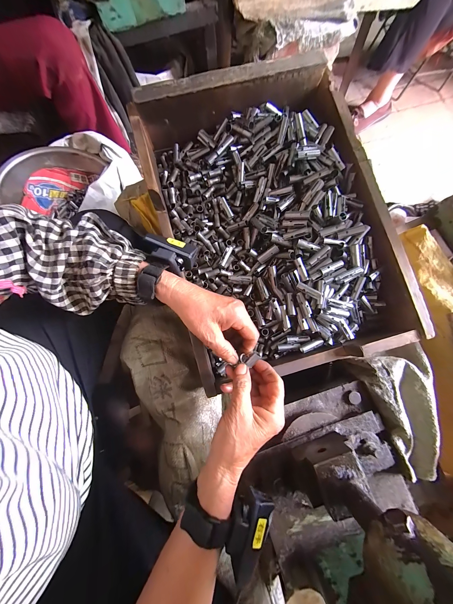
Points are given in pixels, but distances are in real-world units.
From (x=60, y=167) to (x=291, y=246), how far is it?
0.751 meters

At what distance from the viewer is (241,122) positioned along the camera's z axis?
0.347 metres

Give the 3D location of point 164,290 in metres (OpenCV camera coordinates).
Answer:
(-0.076, -0.014, 0.259)

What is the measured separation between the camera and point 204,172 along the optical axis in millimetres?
368

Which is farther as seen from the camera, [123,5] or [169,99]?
[123,5]

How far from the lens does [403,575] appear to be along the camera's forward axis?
0.131 metres

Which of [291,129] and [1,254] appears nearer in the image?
[1,254]

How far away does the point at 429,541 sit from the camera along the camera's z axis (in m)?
0.139

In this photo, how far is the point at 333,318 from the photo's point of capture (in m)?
0.322

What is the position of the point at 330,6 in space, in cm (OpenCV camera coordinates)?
(27.2, -77.7, 56.0)

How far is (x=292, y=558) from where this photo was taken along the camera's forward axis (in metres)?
0.292

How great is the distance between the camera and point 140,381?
1.218ft

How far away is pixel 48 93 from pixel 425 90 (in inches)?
61.40

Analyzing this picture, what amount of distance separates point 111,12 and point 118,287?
28.70 inches

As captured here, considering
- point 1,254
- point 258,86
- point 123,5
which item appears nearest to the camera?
point 1,254

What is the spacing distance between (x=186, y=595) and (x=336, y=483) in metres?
0.183

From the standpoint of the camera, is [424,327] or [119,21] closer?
[424,327]

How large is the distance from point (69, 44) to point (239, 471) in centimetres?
91.4

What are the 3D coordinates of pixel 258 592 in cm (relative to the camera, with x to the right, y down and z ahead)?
(4.3, 39.6, 29.0)

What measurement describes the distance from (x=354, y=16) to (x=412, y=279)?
0.809 m

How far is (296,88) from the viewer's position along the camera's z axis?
348 mm

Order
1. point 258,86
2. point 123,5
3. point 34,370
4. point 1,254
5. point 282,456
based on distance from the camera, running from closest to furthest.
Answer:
point 1,254 < point 34,370 < point 282,456 < point 258,86 < point 123,5

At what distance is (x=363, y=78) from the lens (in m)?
1.057
